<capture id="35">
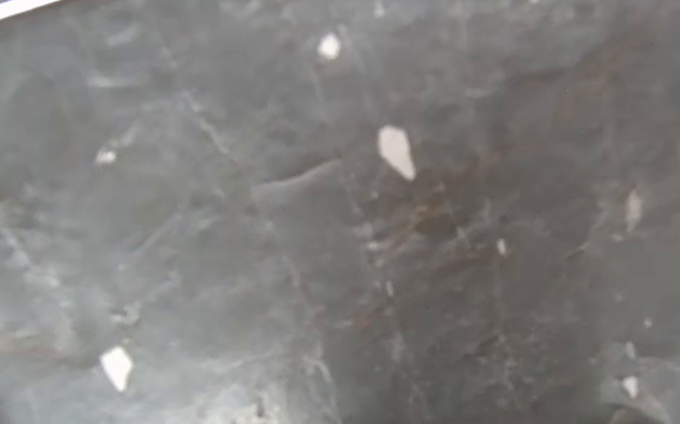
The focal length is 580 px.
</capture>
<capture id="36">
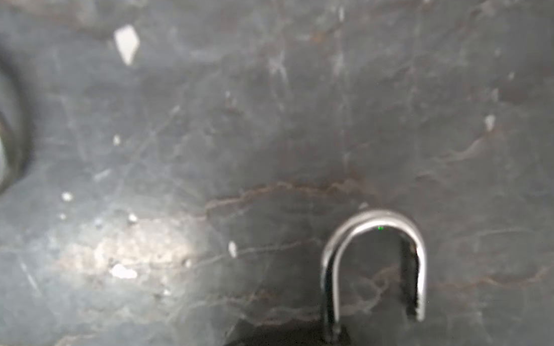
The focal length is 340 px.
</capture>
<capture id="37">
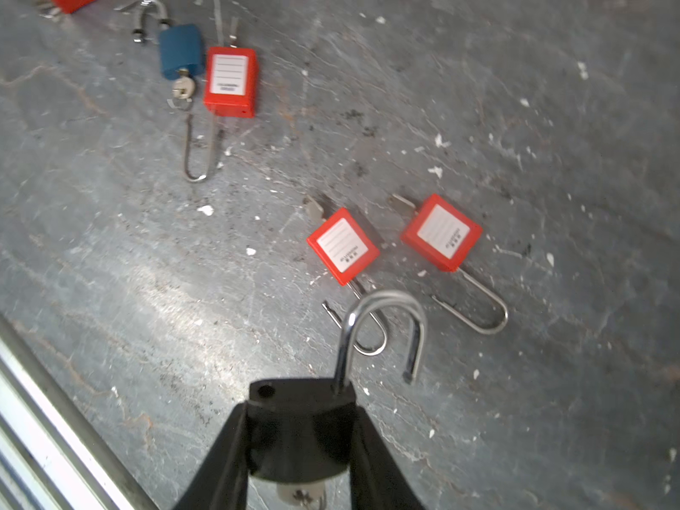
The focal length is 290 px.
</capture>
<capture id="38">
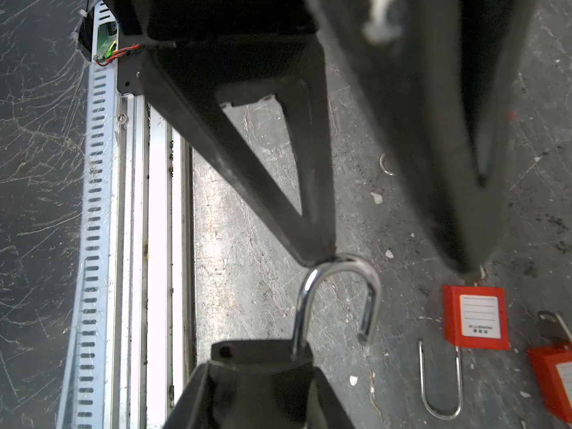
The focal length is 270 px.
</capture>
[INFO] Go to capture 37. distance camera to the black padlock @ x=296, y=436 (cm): 7.8
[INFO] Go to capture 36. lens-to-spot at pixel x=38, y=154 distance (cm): 7.7
